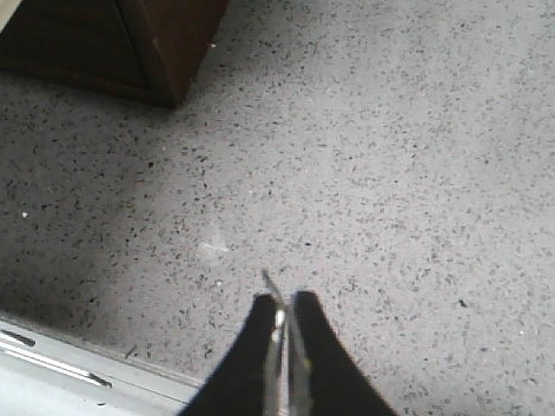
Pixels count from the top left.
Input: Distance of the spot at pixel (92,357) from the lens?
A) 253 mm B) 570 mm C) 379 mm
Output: A)
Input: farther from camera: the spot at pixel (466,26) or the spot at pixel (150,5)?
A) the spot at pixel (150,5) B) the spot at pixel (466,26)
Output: B)
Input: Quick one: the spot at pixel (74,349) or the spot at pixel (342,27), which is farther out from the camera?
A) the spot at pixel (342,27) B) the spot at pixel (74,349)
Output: A)
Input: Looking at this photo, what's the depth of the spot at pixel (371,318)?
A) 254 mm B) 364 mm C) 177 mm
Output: A)
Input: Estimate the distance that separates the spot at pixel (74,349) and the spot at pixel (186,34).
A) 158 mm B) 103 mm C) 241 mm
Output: A)
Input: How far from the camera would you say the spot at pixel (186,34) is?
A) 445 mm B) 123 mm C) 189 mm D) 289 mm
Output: D)
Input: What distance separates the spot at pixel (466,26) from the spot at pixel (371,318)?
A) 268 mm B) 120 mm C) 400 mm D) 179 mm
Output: D)
